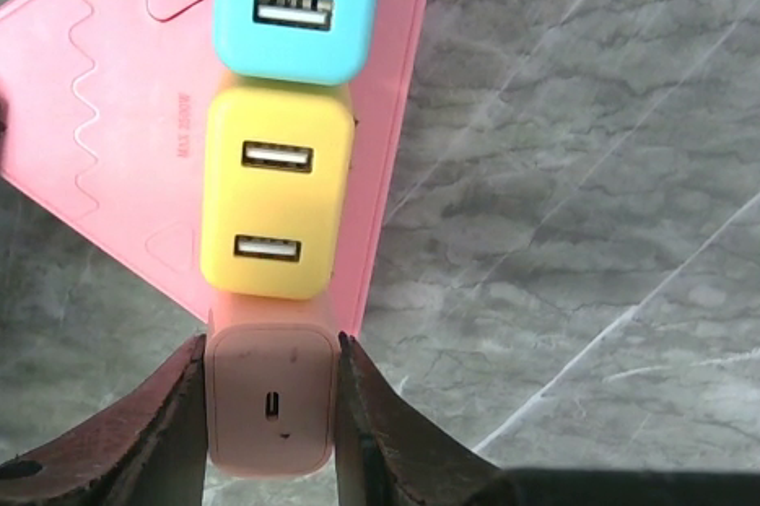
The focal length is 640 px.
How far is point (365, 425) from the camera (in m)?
0.092
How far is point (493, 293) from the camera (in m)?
0.200
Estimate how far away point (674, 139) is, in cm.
17.0
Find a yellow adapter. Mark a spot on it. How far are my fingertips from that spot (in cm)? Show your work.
Where the fingertips would meet: at (272, 354), depth ≈ 14.9 cm
Yellow adapter: at (277, 155), depth ≈ 11.8 cm
Ahead = object depth - fingertip depth = 11.8 - 14.9 = -3.1 cm
Right of the fingertips ≈ 0.2 cm
Down from the fingertips ≈ -4.0 cm
Total distance = √(ahead² + right² + down²) = √((-3.1)² + 0.2² + (-4.0)²) = 5.1 cm
